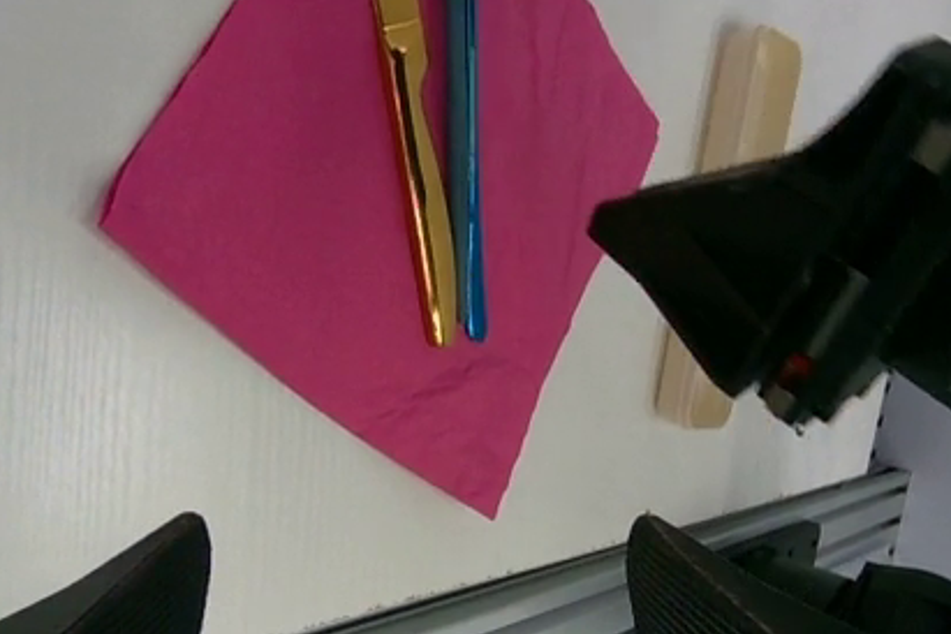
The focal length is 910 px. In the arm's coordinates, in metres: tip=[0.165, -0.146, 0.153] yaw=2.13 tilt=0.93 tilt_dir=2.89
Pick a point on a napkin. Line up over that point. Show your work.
Napkin: at (255, 197)
Spot straight below the gripper: (56, 376)
Gap right in the picture ≈ 0.065 m
Gap up in the picture ≈ 0.044 m
Picture right, in the arm's axes = (cos(yaw), sin(yaw)) = (cos(2.13), sin(2.13)) = (-0.531, 0.848)
Picture up, in the arm's axes = (-sin(yaw), cos(yaw)) = (-0.848, -0.531)
Move = gap right * picture right + gap up * picture up = 0.065 * (-0.531, 0.848) + 0.044 * (-0.848, -0.531) = (-0.072, 0.032) m
Goal = tip + move = (0.165, -0.146) + (-0.072, 0.032) = (0.093, -0.114) m
Length of the move = sqrt((-0.072)^2 + 0.032^2) = 0.079 m
Lined up before moving (within 0.02 m)? 0.079 >= 0.02, so no
